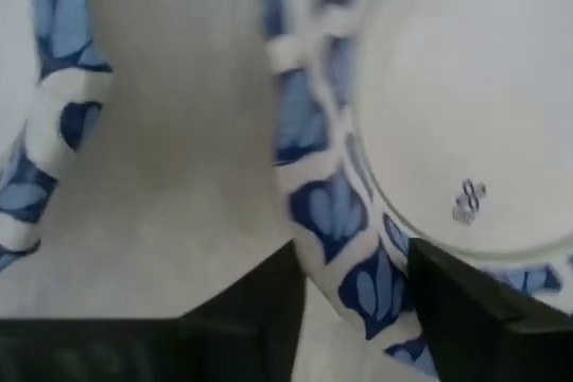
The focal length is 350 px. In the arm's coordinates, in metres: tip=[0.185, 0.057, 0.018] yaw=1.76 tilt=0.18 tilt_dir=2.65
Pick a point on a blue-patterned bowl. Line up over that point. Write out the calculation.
Blue-patterned bowl: pixel (42, 28)
Where the gripper would land: (355, 250)
Error right in the image ≈ -0.073 m
Error up in the image ≈ 0.060 m
Image right, in the arm's axes = (cos(yaw), sin(yaw)) = (cos(1.76), sin(1.76)) = (-0.188, 0.982)
Image up, in the arm's axes = (-sin(yaw), cos(yaw)) = (-0.982, -0.188)
Move = error right × image right + error up × image up = -0.073 × (-0.188, 0.982) + 0.060 × (-0.982, -0.188) = (-0.045, -0.083) m
New position = tip + move = (0.185, 0.057) + (-0.045, -0.083) = (0.140, -0.026) m
Length of the move = √((-0.045)² + (-0.083)²) = 0.094 m
Lined up before moving (within 0.02 m)? 0.094 ≥ 0.02, so no
